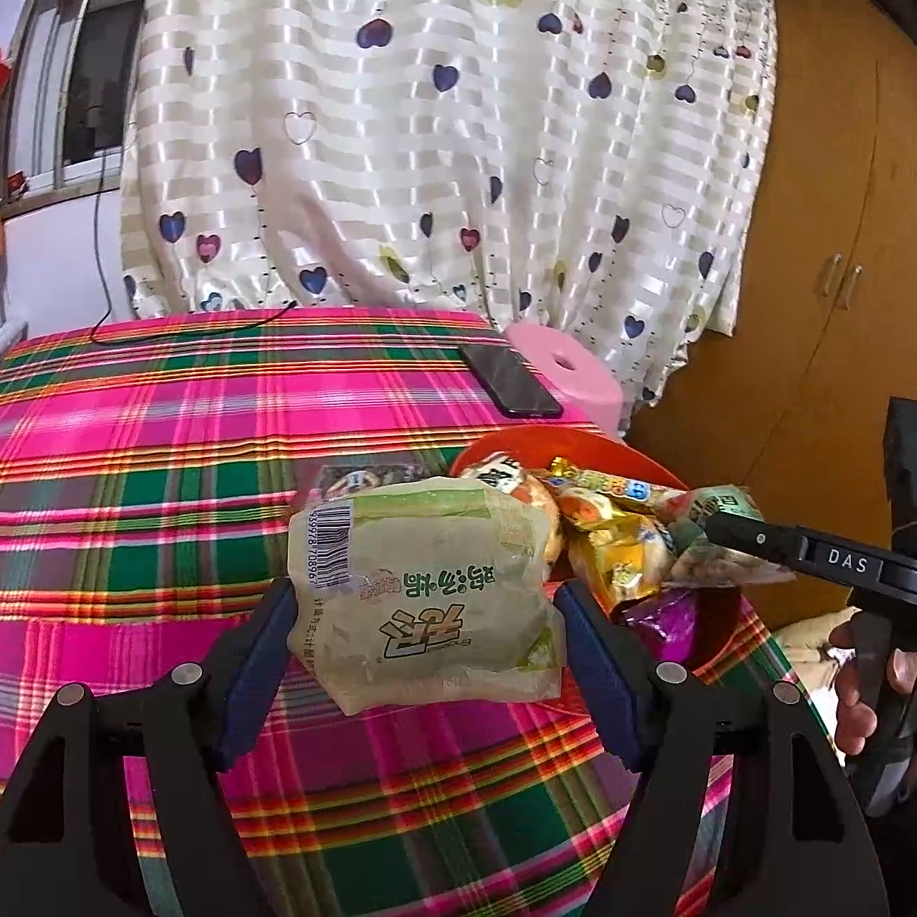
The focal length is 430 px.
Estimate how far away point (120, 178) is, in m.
0.42
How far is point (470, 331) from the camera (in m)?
0.63
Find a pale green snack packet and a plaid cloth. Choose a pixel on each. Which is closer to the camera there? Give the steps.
Pale green snack packet: pixel (417, 584), depth ~ 10.3 cm
Plaid cloth: pixel (99, 488), depth ~ 26.8 cm
Depths: 10.3 < 26.8
Closer to the camera: pale green snack packet
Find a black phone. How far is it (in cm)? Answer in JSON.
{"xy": [499, 367], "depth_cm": 51.1}
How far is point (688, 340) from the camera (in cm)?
84.9
